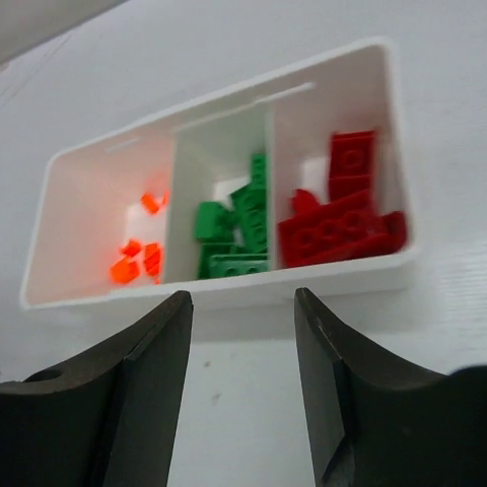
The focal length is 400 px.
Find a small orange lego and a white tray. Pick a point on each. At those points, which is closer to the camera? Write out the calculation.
Small orange lego: at (125, 269), depth ≈ 38.0 cm
White tray: at (192, 149), depth ≈ 33.4 cm
Comparison: 33.4 < 38.0
Answer: white tray
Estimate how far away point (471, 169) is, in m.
0.28
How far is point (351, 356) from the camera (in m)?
0.08
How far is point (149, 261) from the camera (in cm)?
37.7
